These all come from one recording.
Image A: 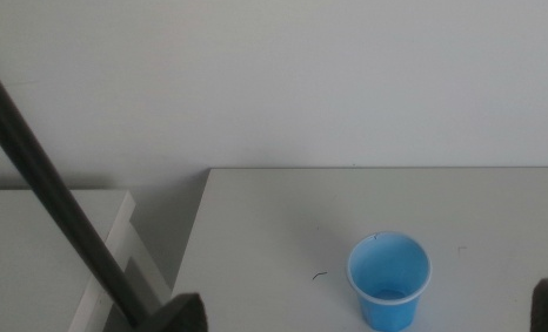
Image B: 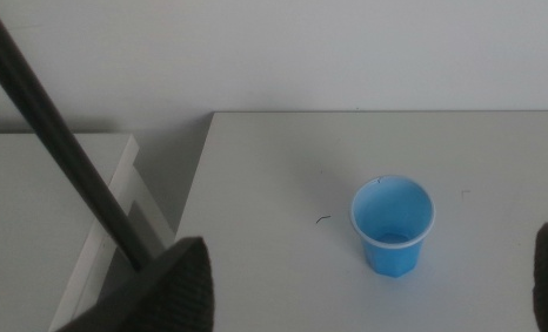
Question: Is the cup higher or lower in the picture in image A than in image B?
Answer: Lower

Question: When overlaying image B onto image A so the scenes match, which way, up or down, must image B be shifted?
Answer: Down

